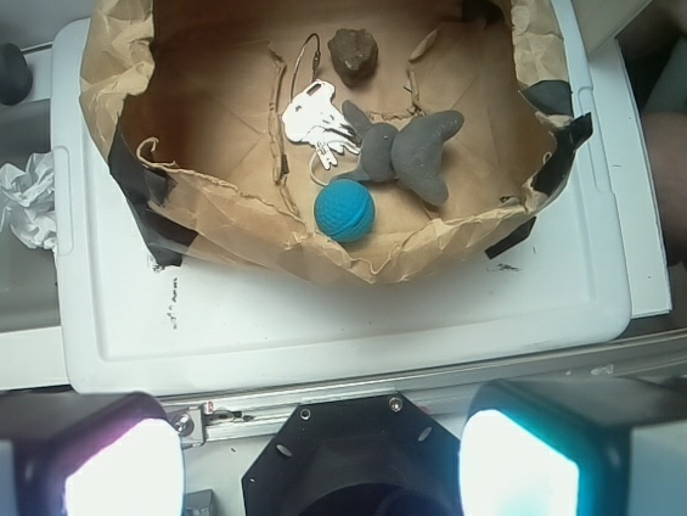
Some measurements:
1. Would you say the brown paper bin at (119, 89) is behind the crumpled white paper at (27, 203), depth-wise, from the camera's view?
no
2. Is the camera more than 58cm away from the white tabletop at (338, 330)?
no
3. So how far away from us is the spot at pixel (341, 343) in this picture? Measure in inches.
I'd say 10.9in.
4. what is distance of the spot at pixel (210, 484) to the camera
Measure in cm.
Estimated at 26.3cm.
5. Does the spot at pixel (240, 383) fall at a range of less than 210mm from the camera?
no
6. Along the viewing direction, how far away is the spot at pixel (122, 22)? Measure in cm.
Close to 18.0cm.
